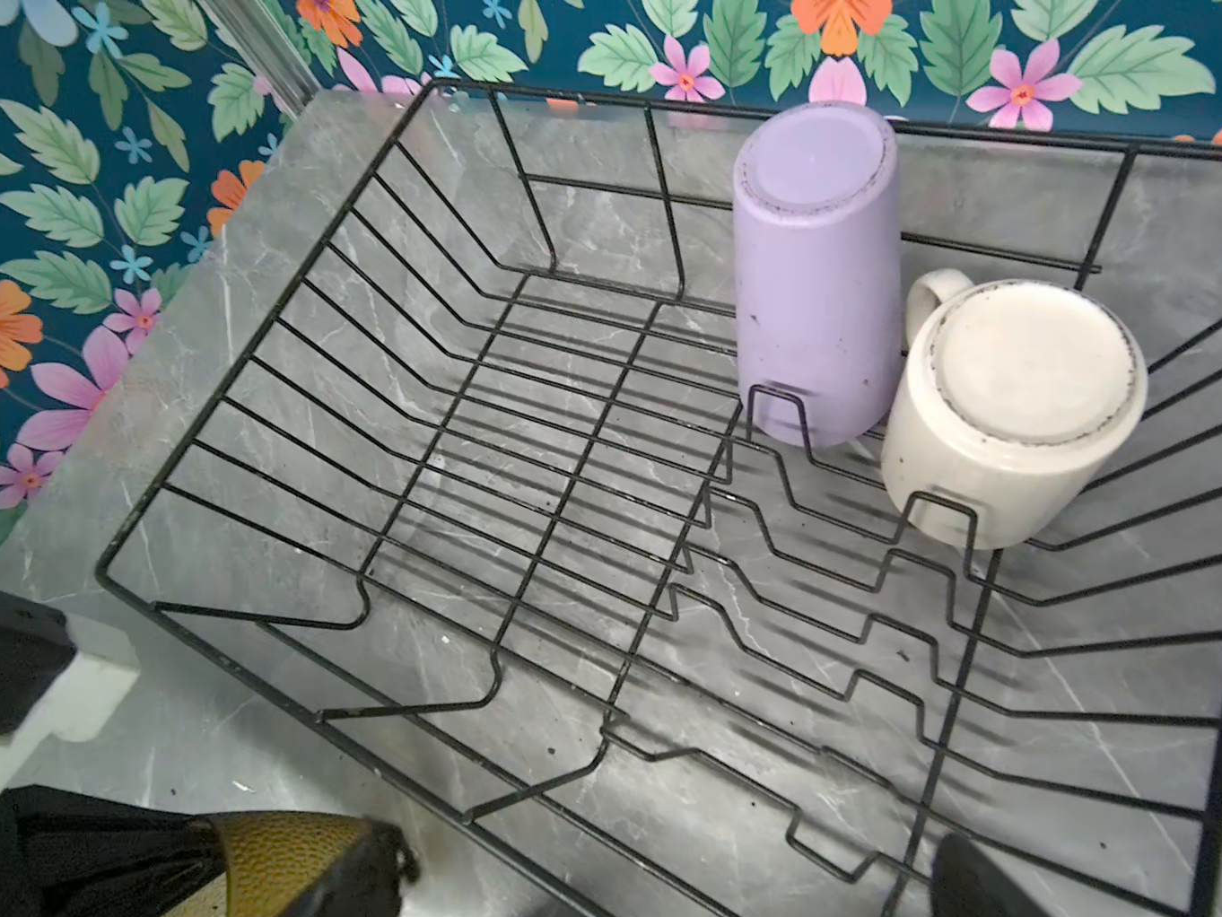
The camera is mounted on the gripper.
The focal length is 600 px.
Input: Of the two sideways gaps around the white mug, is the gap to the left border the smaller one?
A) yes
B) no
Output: B
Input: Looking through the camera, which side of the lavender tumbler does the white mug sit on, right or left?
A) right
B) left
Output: A
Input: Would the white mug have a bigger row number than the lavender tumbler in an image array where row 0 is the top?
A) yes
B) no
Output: A
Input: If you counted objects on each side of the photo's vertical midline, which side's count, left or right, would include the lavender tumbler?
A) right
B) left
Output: A
